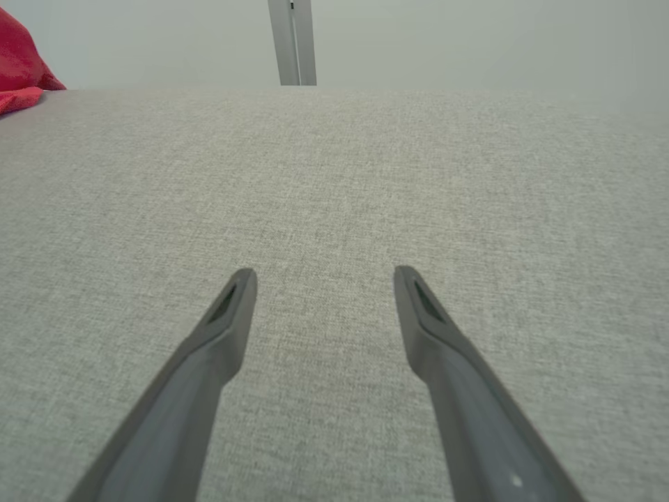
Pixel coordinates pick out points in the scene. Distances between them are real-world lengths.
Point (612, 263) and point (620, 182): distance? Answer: about 2.8 inches
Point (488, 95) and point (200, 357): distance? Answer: about 12.2 inches
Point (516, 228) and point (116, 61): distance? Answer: about 33.8 inches
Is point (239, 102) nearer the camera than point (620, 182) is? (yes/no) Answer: no
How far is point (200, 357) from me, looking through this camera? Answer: about 2.9 inches
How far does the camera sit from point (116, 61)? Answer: about 27.1 inches
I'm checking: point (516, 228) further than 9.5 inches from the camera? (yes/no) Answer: no
